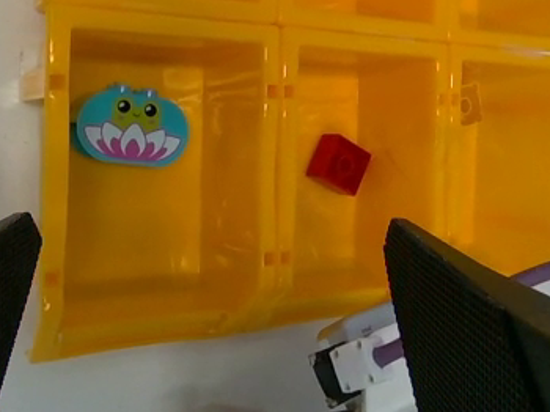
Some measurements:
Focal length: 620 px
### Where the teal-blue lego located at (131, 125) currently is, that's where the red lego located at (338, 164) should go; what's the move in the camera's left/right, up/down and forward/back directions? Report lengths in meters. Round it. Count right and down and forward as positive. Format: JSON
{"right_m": -0.12, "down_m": -0.02, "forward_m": -0.08}

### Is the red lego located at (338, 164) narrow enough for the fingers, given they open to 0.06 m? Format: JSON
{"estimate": true}

